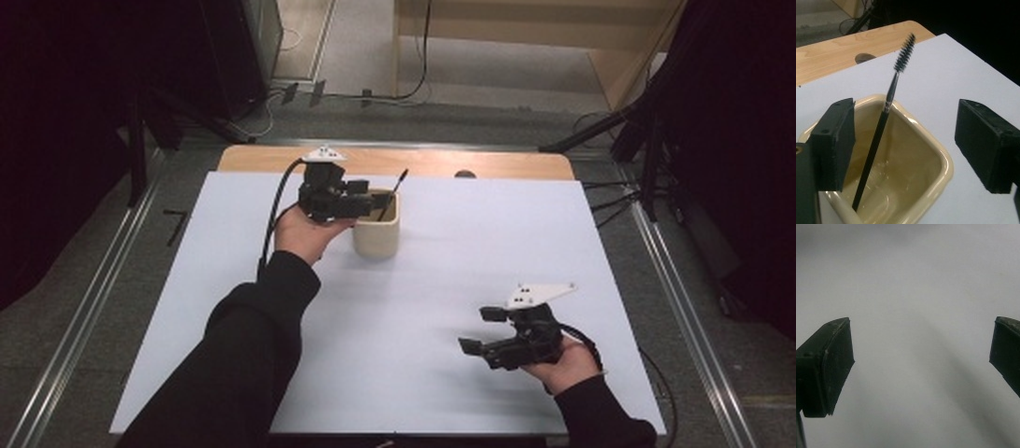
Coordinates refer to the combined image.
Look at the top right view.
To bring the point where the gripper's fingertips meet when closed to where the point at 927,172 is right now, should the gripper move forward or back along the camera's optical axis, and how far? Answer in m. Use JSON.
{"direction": "forward", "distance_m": 0.044}

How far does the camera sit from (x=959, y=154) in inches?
11.52

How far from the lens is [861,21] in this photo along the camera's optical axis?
1449mm

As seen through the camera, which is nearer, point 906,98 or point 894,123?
point 894,123

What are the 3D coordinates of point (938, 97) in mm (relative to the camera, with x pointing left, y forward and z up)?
(-51, 355, 25)

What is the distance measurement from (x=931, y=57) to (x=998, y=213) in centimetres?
30.2

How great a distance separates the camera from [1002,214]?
0.26 meters

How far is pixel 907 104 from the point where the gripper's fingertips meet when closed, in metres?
0.21

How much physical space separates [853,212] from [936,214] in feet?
0.50

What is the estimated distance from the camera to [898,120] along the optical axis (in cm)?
15.6

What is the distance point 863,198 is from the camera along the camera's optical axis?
205mm

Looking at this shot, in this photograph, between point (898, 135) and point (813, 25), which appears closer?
point (898, 135)

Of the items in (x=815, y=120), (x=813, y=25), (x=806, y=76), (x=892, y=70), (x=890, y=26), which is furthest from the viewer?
(x=813, y=25)

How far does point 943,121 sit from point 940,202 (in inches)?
4.87

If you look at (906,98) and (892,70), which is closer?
(906,98)

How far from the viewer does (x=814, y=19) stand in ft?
5.33

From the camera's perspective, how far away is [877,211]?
7.97 inches

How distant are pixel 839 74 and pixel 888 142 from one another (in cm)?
17.9

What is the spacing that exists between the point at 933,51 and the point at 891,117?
0.33 metres

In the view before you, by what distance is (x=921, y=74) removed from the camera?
0.38 meters

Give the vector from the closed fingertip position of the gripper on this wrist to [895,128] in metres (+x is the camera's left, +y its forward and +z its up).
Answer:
(0.008, 0.050, -0.011)

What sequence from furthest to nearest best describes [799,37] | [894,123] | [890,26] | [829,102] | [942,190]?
[799,37], [890,26], [829,102], [894,123], [942,190]

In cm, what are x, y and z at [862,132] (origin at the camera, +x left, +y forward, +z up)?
(3.9, 16.9, -1.7)

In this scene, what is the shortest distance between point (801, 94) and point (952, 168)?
21.8 centimetres

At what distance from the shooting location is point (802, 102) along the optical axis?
0.825 ft

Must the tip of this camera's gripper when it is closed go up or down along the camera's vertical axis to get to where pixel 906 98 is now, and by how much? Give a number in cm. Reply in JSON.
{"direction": "up", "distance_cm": 2.4}

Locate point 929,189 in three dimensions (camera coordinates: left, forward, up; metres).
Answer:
(-0.013, 0.121, -0.045)
